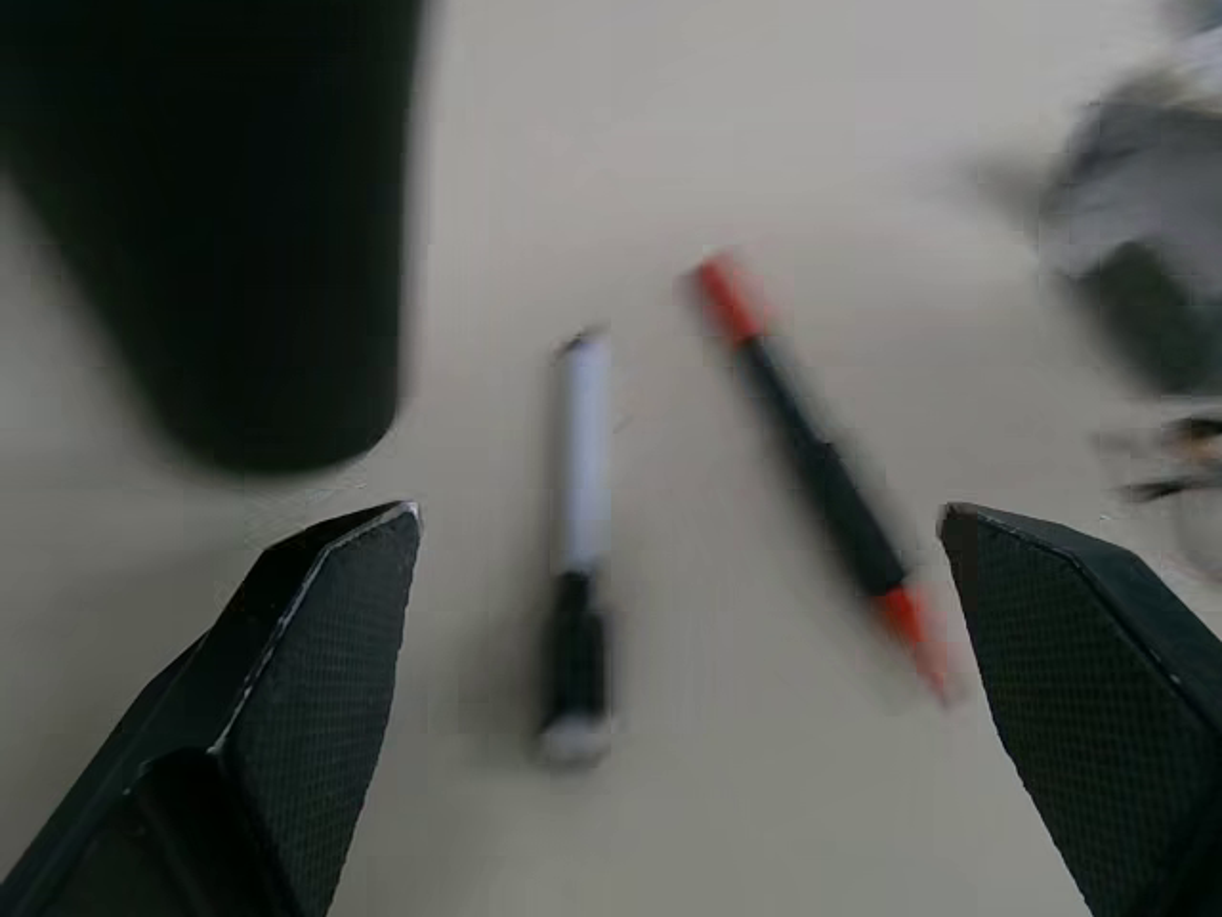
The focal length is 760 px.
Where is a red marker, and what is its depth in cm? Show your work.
Location: (867, 553)
Edge pixels: (805, 492), (846, 468)
Size in the image = √((846 − 805)² + (492 − 468)²) = 48 px
Real size ≈ 1.2 cm
Depth = focal length × real size / size in the image = 760 × 1.2 / 48 = 19.0 cm
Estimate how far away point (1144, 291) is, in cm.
25.0
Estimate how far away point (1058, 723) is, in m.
0.075
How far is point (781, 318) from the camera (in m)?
0.224
